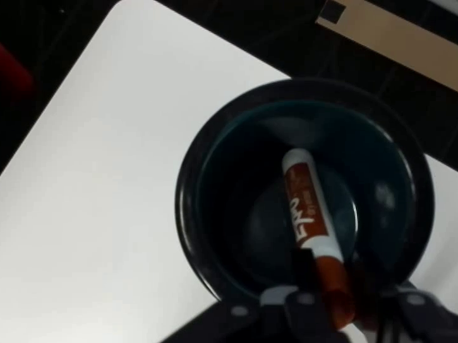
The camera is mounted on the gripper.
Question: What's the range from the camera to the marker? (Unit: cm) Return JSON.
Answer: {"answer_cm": 20.5}

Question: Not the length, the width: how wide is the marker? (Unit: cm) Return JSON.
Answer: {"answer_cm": 1.6}

